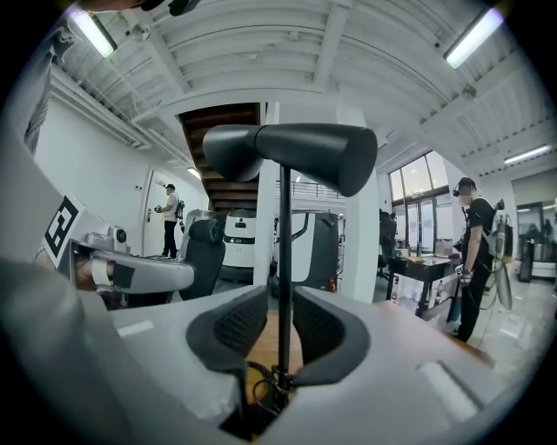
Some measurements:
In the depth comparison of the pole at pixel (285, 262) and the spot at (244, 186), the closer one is the pole at pixel (285, 262).
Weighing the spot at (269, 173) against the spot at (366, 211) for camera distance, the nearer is the spot at (366, 211).
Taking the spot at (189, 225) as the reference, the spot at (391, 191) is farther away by 4.3 m.
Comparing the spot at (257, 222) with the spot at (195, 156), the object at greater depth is the spot at (195, 156).
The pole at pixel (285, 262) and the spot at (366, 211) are 1.1 m apart.
